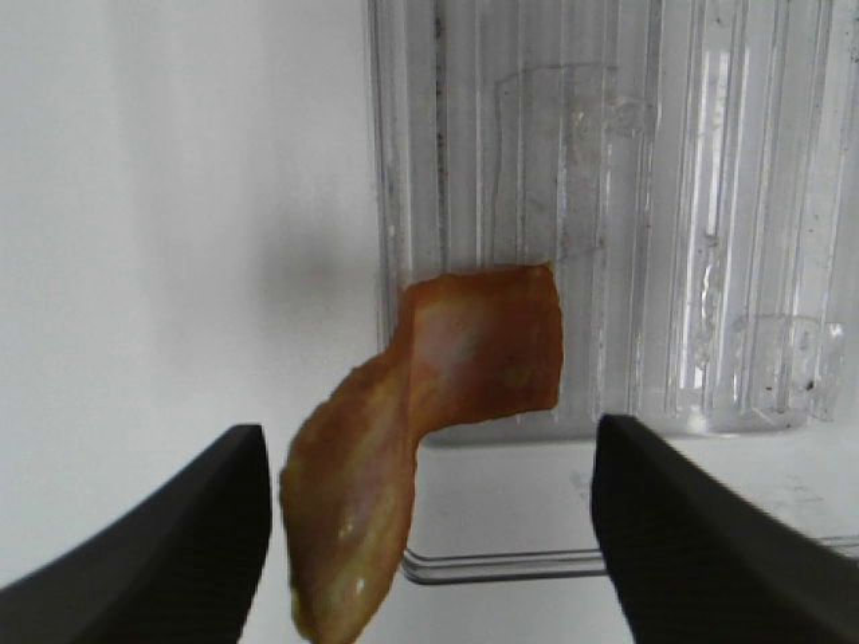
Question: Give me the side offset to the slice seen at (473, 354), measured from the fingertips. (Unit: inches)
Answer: right by 0.5in

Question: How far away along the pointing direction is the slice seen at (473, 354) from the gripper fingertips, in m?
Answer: 0.062m

